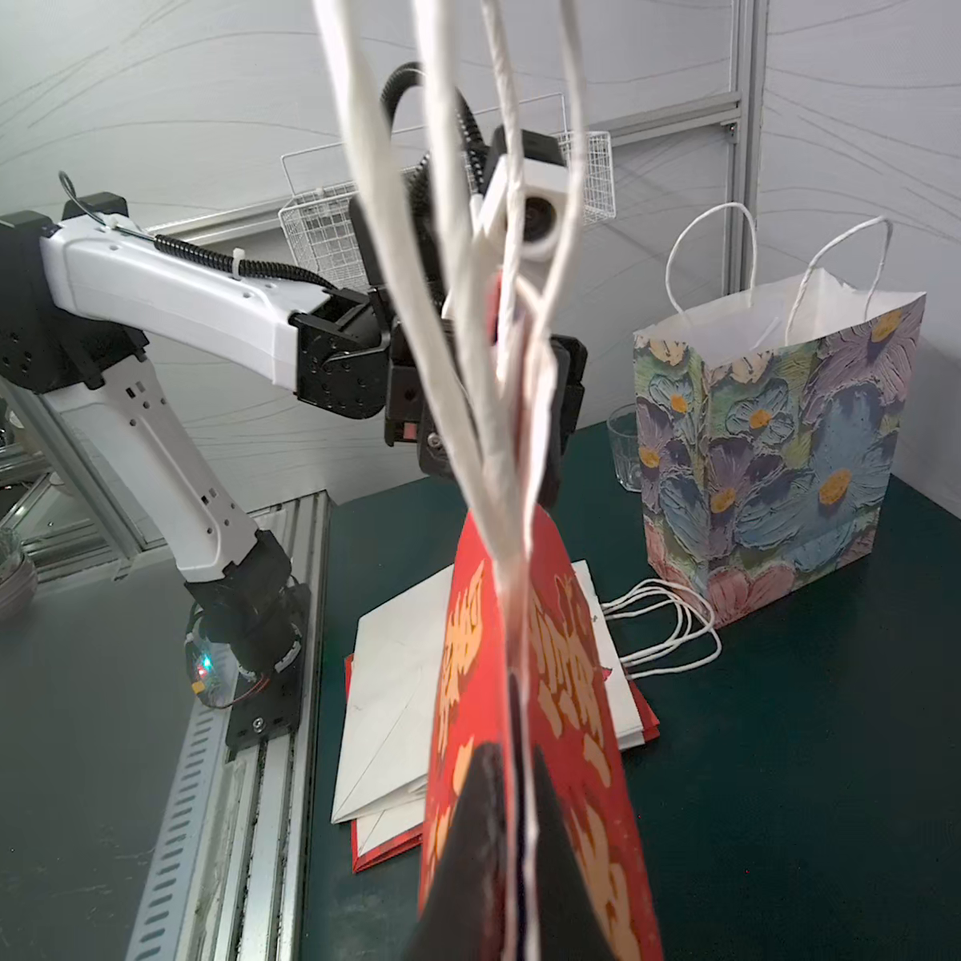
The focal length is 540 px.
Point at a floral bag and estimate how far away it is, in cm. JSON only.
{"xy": [777, 451], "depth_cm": 46.0}
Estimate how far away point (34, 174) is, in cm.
61.3
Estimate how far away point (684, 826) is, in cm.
41.7
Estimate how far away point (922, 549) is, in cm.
59.3
